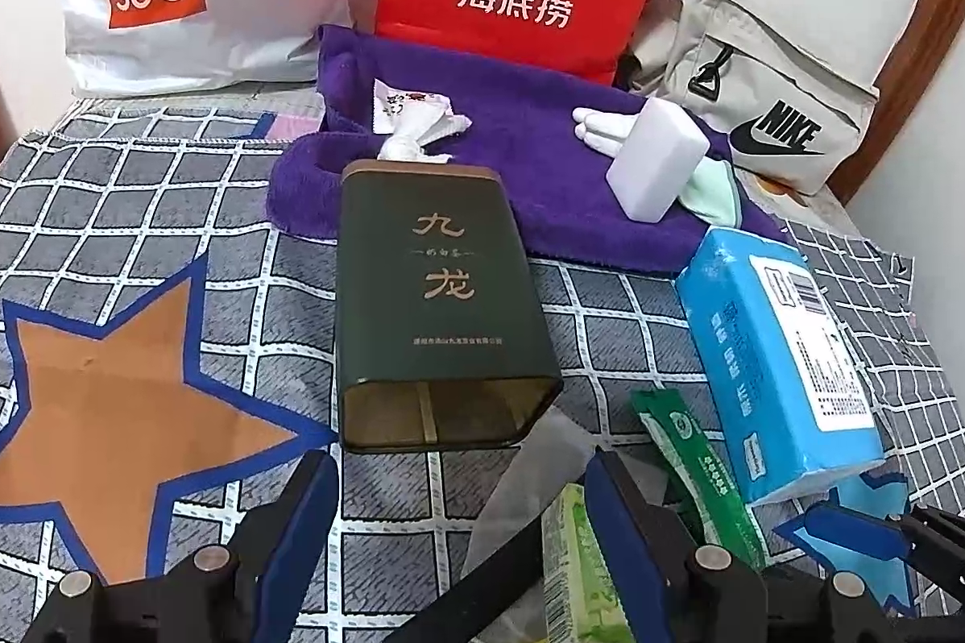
Turning the image 90 degrees clockwise, in which half would the blue tissue pack located at [768, 361] land, top or bottom?
Answer:
Bottom
If you read the image row by row starting at the top edge, which of the small tissue pack located at [586, 587] or the blue tissue pack located at [768, 361] comes up first?
Answer:
The blue tissue pack
Scanning the picture right to left like Arabic text, which would you reach first, the blue tissue pack located at [768, 361] or the small tissue pack located at [586, 587]?
Answer:
The blue tissue pack
